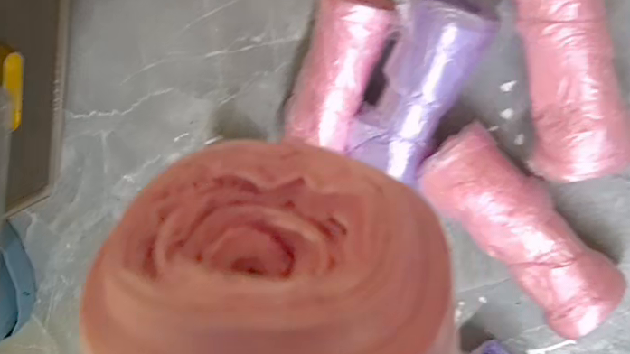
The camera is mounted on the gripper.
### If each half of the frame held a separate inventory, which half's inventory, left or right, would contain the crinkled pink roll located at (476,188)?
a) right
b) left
a) right

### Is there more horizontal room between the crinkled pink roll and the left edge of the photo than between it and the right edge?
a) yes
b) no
a) yes

